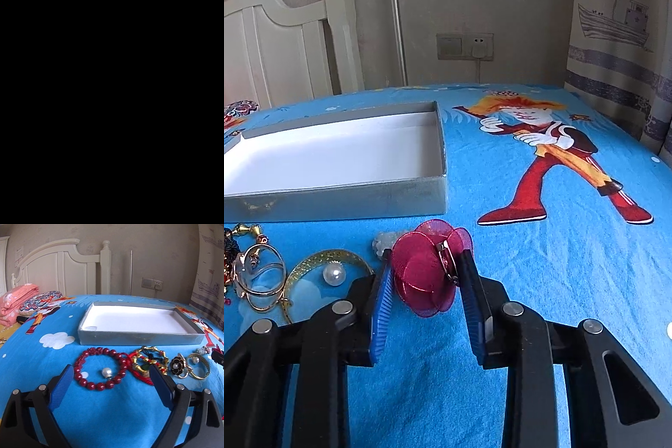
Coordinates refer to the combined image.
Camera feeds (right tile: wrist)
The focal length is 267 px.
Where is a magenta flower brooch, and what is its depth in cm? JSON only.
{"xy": [430, 273], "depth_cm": 11.1}
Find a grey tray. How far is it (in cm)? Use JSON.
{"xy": [379, 196], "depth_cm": 17.9}
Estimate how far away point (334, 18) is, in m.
0.69
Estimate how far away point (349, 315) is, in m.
0.07
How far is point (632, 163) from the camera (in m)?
0.23
